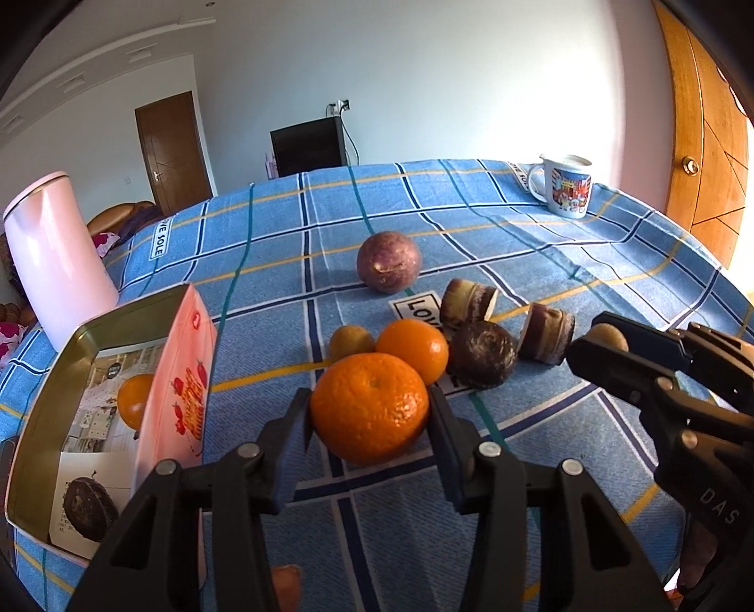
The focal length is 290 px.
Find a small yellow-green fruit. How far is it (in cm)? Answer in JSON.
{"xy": [350, 340], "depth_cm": 15.6}
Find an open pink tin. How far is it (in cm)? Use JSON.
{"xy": [184, 358], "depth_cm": 14.1}
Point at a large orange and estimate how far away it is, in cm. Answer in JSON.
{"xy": [371, 405], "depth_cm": 9.5}
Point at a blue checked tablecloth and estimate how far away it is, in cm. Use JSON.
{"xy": [470, 227], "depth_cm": 32.1}
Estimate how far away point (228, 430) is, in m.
0.14
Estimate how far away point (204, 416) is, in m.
0.15
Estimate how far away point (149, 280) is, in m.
0.31
